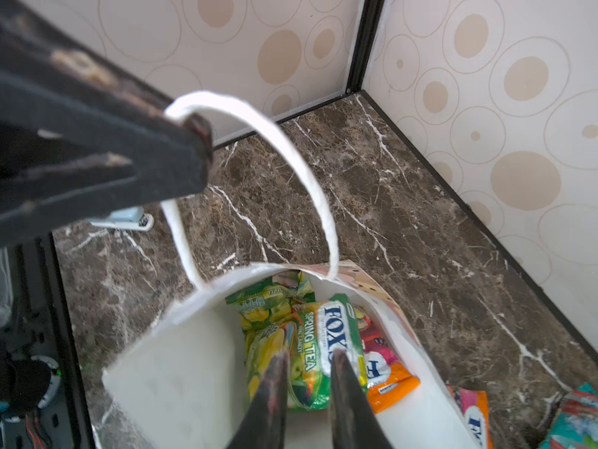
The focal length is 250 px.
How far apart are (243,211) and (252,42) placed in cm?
30.0

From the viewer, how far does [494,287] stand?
448 millimetres

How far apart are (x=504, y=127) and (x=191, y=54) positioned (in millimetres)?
555

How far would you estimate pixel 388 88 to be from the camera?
603 mm

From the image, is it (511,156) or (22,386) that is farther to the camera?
(511,156)

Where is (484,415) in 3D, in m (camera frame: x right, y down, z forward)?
(0.265, 0.256, 0.349)

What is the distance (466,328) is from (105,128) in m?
0.521

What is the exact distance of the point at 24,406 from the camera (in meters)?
0.321

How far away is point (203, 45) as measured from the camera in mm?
439

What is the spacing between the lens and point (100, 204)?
0.068 m

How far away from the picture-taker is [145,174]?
0.205ft

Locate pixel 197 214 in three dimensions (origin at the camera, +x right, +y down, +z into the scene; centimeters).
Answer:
(-19.1, -1.7, 48.5)

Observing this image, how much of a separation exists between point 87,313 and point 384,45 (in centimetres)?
75.1

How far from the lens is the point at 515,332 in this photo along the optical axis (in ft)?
1.368

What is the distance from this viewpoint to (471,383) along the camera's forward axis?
0.384m

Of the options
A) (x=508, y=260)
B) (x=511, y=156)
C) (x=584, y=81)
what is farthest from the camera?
(x=508, y=260)

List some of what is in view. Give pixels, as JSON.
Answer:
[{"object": "green snack", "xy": [295, 352]}]

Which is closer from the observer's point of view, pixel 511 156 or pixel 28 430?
pixel 28 430
